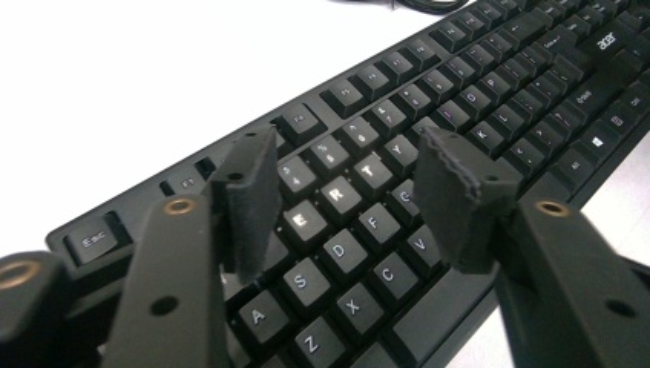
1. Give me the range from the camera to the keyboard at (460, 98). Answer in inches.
Approximately 6.9 in.
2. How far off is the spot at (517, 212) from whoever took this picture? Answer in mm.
It's roughly 75 mm from the lens.
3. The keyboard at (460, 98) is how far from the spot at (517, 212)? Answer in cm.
They're about 11.5 cm apart.
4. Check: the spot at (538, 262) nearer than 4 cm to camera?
no
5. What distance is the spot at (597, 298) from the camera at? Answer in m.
0.053 m or so.
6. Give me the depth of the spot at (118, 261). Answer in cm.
7.1 cm from the camera.
